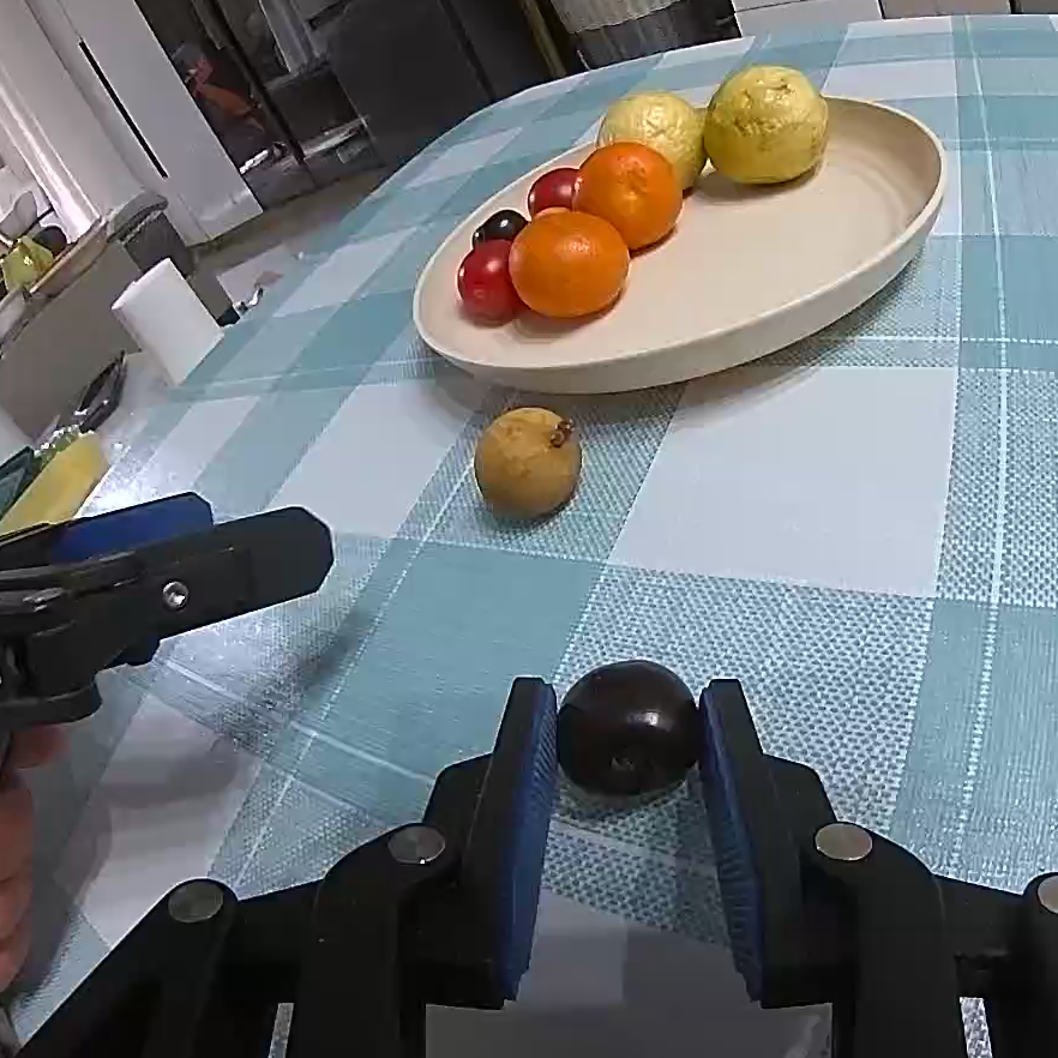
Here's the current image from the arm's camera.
Question: Please estimate how far the fridge @ (x=412, y=23) lies from the red tomato @ (x=485, y=288).
Answer: around 74.7 inches

Question: How wide is the small brown fruit @ (x=531, y=450), for grasping purposes?
Answer: around 1.0 inches

Question: the depth at the plate @ (x=752, y=271)?
Answer: around 8.9 inches

Question: Tell me the distance from the viewpoint to the fridge @ (x=412, y=23).
Answer: around 61.8 inches

